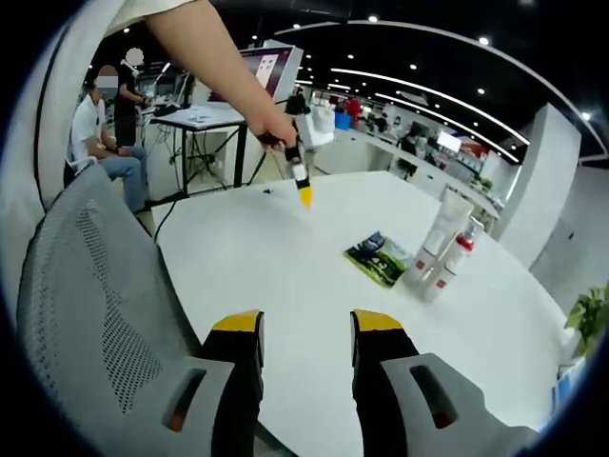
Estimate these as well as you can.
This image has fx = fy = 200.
Question: Tell me the distance from the viewpoint to the bottle seen at (449,265).
(a) 41.7 centimetres (b) 26.8 centimetres (c) 11.1 centimetres (d) 17.3 centimetres
Answer: b

Question: How far away does the tall tube seen at (445,228) sit from the point where this was shot?
(a) 13.4 centimetres (b) 28.2 centimetres (c) 6.4 centimetres (d) 3.0 centimetres
Answer: b

Question: Give me the range from the camera to the point at (265,255).
(a) 22.5 centimetres (b) 33.9 centimetres
Answer: b

Question: is the point at (245,213) more distant from the lens than the point at (190,330)
(a) Yes (b) No
Answer: a

Question: How far off is the point at (351,273) from whoever took this picture?
(a) 76.3 centimetres (b) 35.4 centimetres
Answer: b

Question: how about the point at (314,283), is it farther than 73 centimetres from the camera
(a) No (b) Yes
Answer: a

